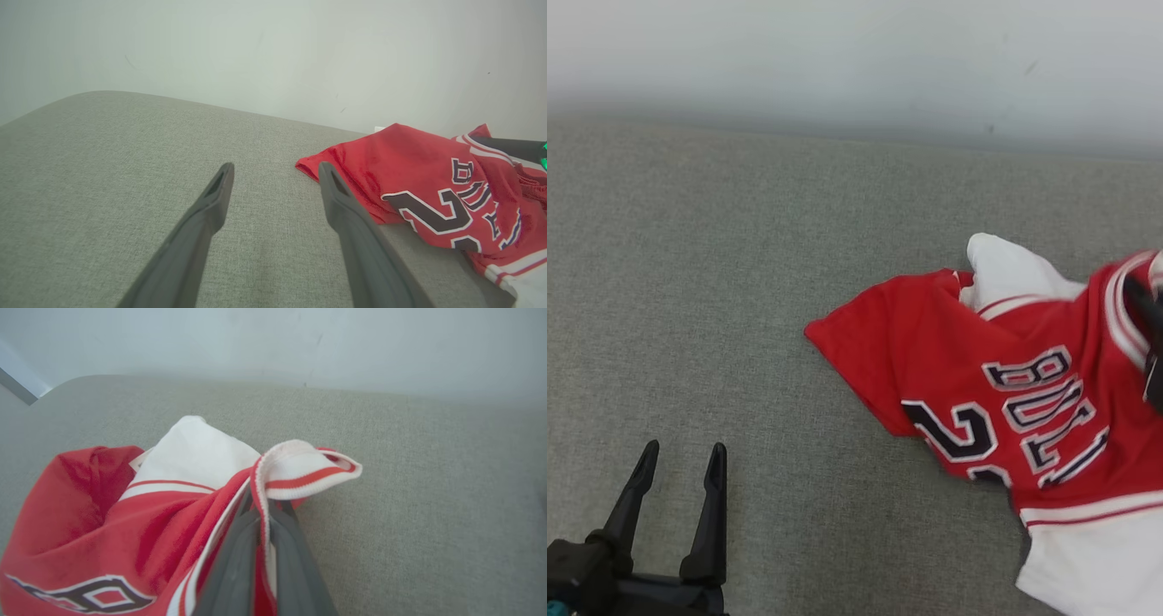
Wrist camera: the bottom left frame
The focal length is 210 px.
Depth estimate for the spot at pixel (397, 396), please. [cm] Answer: 26.0
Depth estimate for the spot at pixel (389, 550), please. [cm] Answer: 14.7
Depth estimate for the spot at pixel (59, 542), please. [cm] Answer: 11.3
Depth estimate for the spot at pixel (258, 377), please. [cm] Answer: 46.0
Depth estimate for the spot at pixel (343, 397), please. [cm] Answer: 27.4
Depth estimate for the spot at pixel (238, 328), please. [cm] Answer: 39.6
